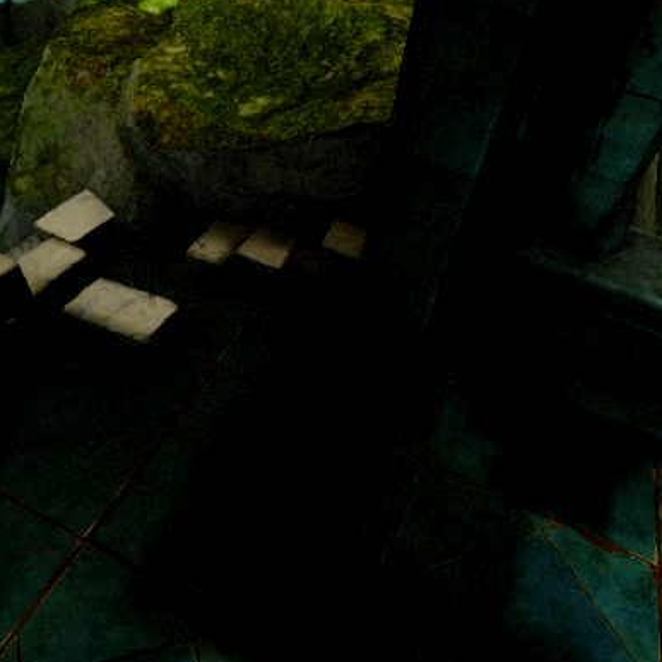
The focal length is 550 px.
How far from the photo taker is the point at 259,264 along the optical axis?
3778mm

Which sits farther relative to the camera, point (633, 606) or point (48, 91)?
point (48, 91)

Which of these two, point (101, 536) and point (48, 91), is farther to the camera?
point (48, 91)

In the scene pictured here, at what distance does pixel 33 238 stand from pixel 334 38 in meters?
2.71

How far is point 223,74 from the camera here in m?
4.03

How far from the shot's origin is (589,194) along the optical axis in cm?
272

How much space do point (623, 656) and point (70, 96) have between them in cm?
496

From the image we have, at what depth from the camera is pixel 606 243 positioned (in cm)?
286

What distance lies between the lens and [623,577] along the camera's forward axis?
292cm

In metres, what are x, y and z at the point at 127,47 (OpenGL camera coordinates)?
(-1.72, 2.41, -4.37)

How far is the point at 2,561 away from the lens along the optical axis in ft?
8.84

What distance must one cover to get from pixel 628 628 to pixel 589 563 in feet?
0.97

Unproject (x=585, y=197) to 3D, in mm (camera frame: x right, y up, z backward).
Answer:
(1337, 709, -2741)

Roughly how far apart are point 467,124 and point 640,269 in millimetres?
1530

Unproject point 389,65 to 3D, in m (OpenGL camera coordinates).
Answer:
(0.41, 1.90, -3.64)

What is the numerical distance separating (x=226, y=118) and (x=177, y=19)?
1224mm

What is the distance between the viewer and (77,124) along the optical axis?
4.14 m

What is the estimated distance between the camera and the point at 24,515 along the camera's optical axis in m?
2.82

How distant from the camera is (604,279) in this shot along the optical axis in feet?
9.45

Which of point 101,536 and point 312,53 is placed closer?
point 101,536

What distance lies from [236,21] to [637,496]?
14.4 feet
